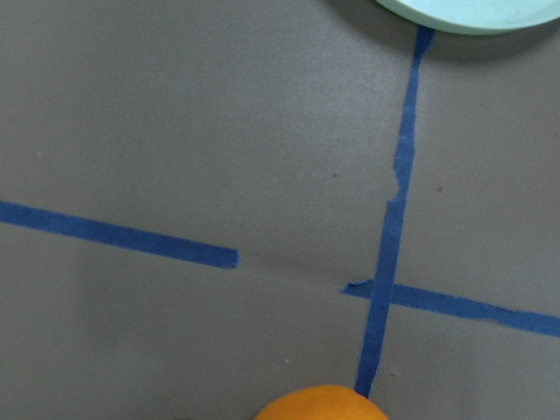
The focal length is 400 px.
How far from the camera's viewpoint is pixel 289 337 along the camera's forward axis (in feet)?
0.63

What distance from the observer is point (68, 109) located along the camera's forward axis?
0.20 meters

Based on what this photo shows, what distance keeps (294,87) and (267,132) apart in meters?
0.03

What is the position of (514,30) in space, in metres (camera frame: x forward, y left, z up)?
(0.223, -0.129, 0.099)

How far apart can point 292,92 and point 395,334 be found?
0.13 m

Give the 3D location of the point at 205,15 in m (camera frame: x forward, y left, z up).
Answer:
(0.211, 0.040, 0.101)

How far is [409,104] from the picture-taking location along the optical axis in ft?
0.70

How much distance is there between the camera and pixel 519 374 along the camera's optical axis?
19.8 centimetres

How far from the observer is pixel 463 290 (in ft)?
0.66

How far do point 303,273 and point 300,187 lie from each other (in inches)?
1.66

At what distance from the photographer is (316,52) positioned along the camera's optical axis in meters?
0.21

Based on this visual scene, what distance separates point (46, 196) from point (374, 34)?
185 mm

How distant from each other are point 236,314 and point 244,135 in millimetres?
88

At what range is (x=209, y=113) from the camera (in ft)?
0.67

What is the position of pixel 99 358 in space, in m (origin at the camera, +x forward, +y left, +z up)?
(0.183, 0.082, -0.068)

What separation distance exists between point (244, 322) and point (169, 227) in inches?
2.26

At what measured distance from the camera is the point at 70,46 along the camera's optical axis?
20.2cm

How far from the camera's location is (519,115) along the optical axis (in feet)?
0.71

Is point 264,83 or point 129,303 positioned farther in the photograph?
point 264,83
